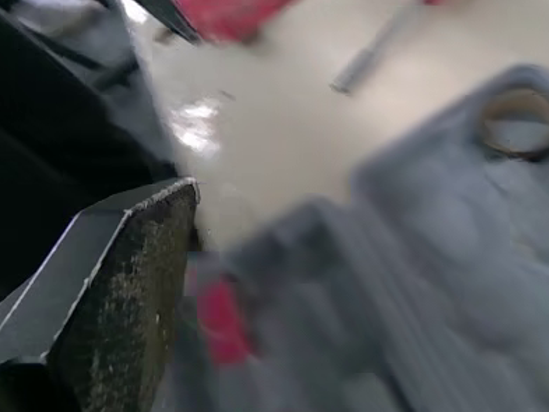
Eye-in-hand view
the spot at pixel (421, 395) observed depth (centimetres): 21.0
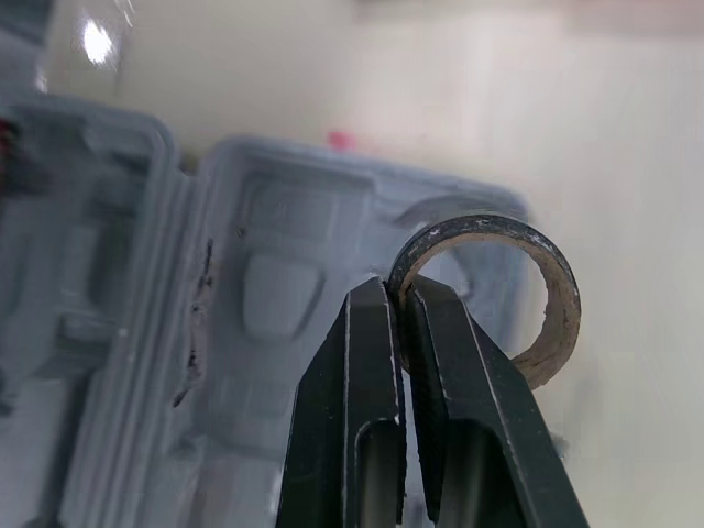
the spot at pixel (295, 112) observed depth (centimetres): 14.9
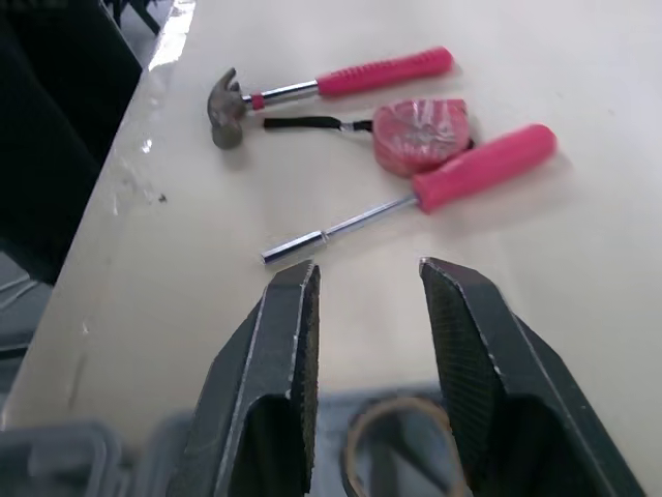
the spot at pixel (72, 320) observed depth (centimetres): 19.4
